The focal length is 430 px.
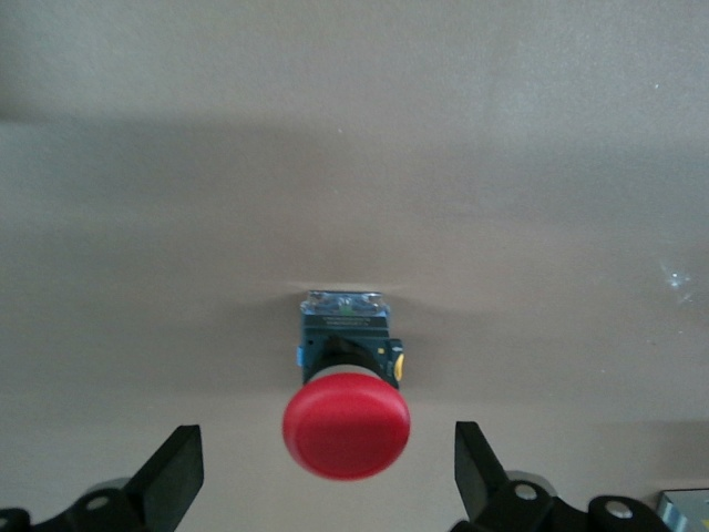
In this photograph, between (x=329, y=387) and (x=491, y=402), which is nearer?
(x=329, y=387)

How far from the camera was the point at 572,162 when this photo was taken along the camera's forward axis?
17.7 centimetres

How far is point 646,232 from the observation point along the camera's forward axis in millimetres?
190

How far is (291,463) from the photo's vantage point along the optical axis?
0.227 metres

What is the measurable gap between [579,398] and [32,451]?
28.1 cm

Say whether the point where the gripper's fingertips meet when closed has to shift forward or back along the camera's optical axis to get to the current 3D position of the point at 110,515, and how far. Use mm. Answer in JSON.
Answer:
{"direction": "back", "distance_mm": 66}

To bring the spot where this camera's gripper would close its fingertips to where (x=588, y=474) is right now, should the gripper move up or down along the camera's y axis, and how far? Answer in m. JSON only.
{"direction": "down", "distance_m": 0.053}

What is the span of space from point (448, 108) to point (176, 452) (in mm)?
154

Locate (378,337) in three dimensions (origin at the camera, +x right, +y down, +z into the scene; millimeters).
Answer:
(8, 25, 165)

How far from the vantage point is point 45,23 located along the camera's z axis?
0.151m

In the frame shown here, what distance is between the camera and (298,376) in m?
0.208

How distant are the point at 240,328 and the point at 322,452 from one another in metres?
0.084

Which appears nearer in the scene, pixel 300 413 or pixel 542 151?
pixel 300 413

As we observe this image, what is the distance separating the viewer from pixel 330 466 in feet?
0.435

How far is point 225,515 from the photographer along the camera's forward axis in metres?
0.237

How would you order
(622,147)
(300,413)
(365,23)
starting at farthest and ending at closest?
(622,147) → (365,23) → (300,413)

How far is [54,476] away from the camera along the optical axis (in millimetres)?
222

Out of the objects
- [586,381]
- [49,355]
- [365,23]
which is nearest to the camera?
[365,23]

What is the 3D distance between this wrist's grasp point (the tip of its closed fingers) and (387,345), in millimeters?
40

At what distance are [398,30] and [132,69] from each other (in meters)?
0.099

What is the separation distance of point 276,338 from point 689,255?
0.636 feet

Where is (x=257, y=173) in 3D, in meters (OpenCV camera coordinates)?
(-0.040, -0.039, 0.173)

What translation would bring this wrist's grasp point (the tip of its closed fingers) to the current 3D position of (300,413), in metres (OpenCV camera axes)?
(-0.007, -0.020, -0.037)

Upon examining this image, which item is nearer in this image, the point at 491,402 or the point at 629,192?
the point at 629,192

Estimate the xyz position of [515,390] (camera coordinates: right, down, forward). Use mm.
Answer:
(80, 61, 217)

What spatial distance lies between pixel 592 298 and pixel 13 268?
25.8 centimetres

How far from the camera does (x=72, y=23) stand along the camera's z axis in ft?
0.497
